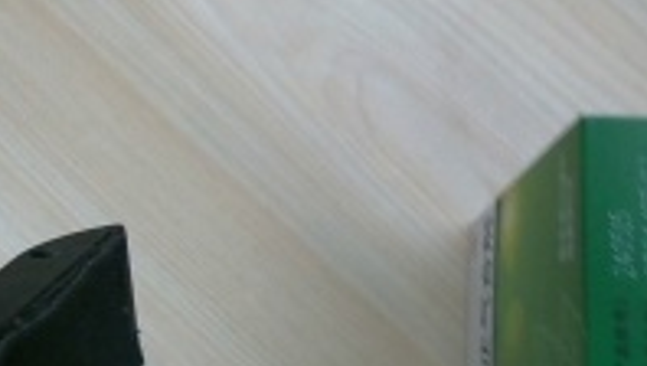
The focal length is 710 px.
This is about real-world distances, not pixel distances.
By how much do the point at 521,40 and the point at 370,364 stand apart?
0.151 metres

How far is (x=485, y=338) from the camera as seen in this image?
0.241 meters

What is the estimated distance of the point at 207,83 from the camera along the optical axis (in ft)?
0.979

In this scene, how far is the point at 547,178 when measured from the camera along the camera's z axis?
0.569ft

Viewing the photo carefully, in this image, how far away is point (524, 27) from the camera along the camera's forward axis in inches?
11.97

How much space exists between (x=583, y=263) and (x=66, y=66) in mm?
230

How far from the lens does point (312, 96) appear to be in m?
0.297

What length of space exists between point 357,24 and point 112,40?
0.100m

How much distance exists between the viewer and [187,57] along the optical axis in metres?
0.301

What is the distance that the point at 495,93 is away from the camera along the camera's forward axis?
0.297 m

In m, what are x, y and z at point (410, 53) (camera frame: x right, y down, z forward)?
(0.037, -0.055, 0.301)

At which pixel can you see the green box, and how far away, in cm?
[599, 341], 13.7 cm

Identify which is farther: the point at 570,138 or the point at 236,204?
the point at 236,204

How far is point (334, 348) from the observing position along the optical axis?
274 mm

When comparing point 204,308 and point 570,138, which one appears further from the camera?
point 204,308

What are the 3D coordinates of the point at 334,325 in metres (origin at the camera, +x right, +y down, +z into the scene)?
(0.005, 0.055, 0.276)

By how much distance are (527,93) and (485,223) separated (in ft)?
0.240
